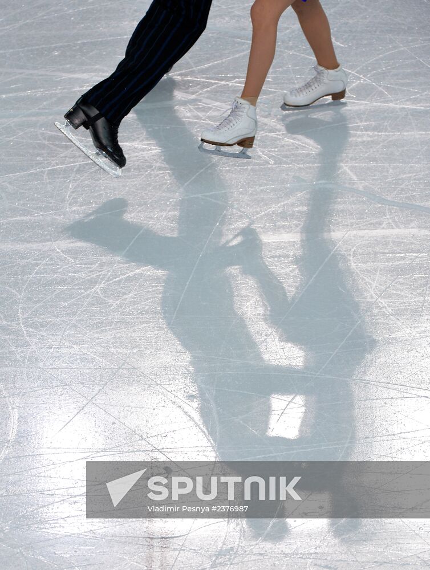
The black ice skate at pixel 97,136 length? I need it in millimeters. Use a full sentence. The physical length of the black ice skate at pixel 97,136 comes to roughly 282 millimeters.
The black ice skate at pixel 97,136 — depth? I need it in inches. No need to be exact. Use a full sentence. The black ice skate at pixel 97,136 lies at roughly 159 inches from the camera.
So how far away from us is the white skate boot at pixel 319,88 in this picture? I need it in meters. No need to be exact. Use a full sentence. The z-distance from the camera to the white skate boot at pixel 319,88 is 4.50 meters.
